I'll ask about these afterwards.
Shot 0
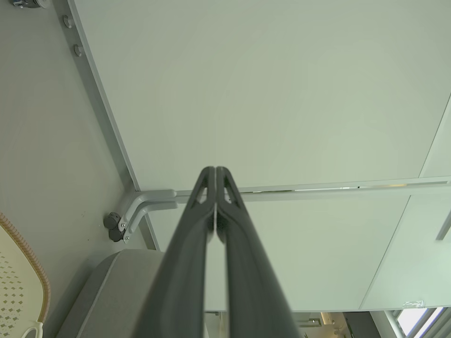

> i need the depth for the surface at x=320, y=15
0.617 metres
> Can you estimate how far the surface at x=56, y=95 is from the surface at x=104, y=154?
0.286 metres
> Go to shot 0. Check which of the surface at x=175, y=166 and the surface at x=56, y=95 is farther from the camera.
the surface at x=175, y=166
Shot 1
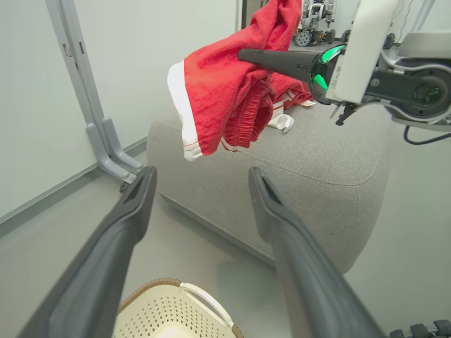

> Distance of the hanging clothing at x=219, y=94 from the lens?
0.216 metres
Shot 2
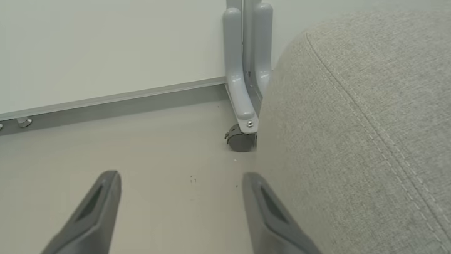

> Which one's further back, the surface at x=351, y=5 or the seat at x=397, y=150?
the surface at x=351, y=5
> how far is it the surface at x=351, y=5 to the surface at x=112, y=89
0.559 metres
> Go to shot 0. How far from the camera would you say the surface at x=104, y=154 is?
0.857 metres
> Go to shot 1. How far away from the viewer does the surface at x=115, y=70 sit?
0.774 metres
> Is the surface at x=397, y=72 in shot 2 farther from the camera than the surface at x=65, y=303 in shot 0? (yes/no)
no
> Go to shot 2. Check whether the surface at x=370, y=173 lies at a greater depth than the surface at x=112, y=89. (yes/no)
no
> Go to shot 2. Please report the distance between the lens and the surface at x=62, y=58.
0.658 metres
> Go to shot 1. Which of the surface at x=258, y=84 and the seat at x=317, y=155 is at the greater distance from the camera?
the seat at x=317, y=155
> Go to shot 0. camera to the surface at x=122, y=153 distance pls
0.866 metres
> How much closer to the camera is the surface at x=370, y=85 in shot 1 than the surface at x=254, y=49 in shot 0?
0.492 metres
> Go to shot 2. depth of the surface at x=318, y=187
0.257 metres
